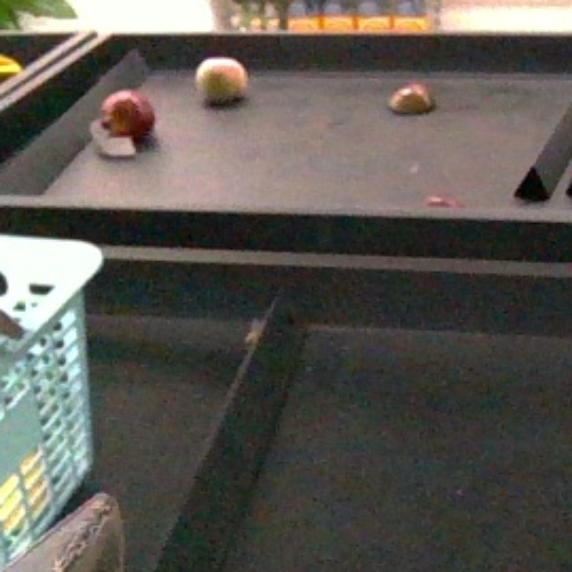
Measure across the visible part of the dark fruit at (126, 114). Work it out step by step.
Physical span: about 7.8 cm
Edges: (100, 114), (153, 114)
Span in the image = 153 - 100 = 53 px
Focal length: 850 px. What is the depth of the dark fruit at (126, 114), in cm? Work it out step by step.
Distance from the camera = focal length * physical span / span in the image = 850 * 7.8 / 53 = 125.1 cm
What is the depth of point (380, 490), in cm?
67.5
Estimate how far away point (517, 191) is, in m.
1.105
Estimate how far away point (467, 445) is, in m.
0.719
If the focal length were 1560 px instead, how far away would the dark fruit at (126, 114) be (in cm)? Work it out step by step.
Distance from the camera = focal length * physical span / span in the image = 1560 * 7.8 / 53 = 229.6 cm
